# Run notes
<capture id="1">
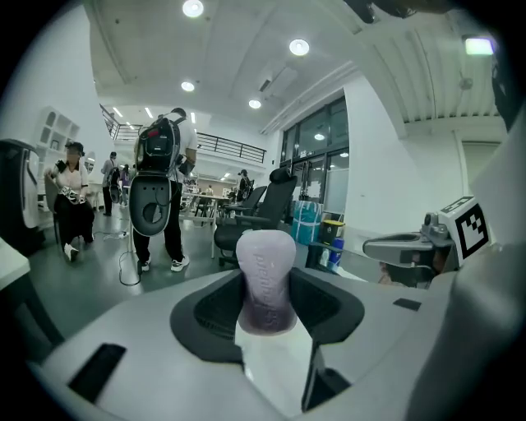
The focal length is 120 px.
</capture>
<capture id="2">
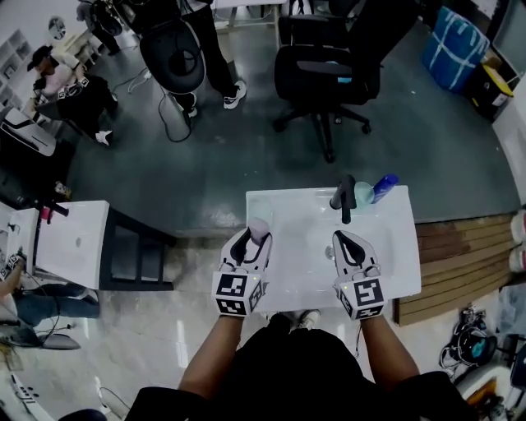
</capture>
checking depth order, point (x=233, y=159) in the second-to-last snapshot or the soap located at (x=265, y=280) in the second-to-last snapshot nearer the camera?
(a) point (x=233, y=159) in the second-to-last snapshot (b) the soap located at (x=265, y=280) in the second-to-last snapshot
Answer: b
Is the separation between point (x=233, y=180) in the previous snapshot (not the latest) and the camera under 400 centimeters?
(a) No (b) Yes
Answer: a
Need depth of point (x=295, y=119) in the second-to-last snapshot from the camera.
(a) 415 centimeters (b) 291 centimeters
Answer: a
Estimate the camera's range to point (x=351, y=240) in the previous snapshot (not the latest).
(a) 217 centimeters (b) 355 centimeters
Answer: a
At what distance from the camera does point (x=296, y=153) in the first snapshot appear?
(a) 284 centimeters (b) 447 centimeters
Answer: b
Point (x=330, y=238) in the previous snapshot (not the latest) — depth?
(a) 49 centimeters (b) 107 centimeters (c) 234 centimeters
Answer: c
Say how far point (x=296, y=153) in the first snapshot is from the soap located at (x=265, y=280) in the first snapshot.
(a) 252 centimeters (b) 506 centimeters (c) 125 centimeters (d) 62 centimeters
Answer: b
